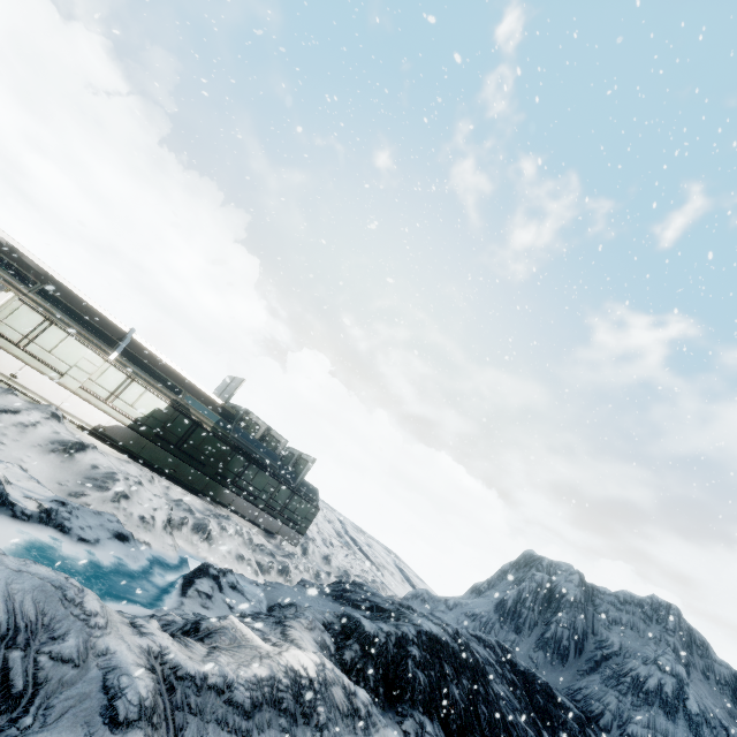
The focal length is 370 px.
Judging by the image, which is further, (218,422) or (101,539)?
(218,422)

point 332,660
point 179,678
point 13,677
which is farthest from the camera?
point 332,660

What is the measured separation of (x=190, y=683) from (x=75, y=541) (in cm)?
665

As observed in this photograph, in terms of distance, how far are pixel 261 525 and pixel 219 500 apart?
310 cm

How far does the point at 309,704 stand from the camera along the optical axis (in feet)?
16.6

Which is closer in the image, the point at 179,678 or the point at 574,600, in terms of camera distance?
the point at 179,678

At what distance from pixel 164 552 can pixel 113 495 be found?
2.38 meters

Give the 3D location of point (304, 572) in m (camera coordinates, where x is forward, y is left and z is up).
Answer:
(18.89, 3.28, -10.48)

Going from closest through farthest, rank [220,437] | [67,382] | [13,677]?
[13,677], [67,382], [220,437]

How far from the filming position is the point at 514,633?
85.3 ft

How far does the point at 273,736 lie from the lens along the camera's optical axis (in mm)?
4344

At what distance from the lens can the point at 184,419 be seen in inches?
706

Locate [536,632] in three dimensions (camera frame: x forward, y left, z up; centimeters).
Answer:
(2591, -1178, -1858)

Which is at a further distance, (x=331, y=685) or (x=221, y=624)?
(x=331, y=685)

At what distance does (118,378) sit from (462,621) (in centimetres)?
2854

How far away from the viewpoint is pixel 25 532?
25.5 feet

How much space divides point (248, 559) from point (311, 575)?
17.7 ft

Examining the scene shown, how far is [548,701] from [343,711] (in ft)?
56.4

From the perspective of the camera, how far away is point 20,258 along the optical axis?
15781 mm

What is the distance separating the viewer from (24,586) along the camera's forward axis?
3.52m

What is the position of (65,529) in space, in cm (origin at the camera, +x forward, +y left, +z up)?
(857, 706, -374)

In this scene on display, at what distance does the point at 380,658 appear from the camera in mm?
10352

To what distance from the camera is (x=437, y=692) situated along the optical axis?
10422 mm
